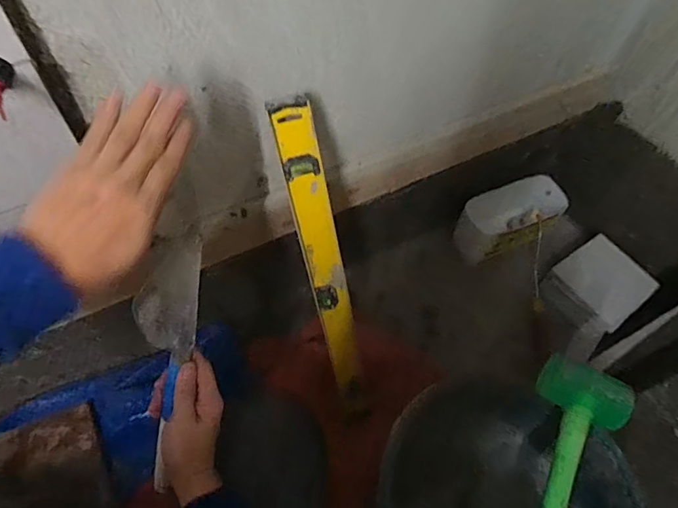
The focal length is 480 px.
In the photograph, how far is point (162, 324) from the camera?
49.2 cm

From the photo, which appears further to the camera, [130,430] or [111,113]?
[130,430]

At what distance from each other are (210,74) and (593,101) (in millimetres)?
743

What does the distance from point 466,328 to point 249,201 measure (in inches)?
24.58

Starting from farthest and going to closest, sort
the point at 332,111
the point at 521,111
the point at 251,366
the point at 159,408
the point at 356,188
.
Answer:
the point at 251,366, the point at 521,111, the point at 356,188, the point at 332,111, the point at 159,408

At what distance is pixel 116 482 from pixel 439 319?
729 mm

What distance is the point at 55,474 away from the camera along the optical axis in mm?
821

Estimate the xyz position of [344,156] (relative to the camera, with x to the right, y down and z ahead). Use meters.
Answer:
(0.008, -0.148, 0.731)

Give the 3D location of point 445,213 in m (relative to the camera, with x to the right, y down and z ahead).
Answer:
(0.240, -0.093, 1.098)

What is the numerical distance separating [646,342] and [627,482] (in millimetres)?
384

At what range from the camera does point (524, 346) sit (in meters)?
1.034

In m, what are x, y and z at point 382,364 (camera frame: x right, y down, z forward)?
(0.093, 0.235, 1.025)

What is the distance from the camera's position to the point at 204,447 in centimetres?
51.9

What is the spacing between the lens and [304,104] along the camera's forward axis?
0.562 m

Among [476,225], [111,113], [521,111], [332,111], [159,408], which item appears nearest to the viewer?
[111,113]

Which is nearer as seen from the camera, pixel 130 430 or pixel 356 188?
pixel 356 188

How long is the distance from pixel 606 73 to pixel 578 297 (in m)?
0.422

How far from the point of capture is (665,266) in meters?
0.939

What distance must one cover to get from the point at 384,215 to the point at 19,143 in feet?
2.588

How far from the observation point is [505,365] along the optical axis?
1046mm

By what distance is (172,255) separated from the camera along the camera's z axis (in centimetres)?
49.5

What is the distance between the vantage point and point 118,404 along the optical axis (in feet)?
2.897

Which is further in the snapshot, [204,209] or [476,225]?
[476,225]
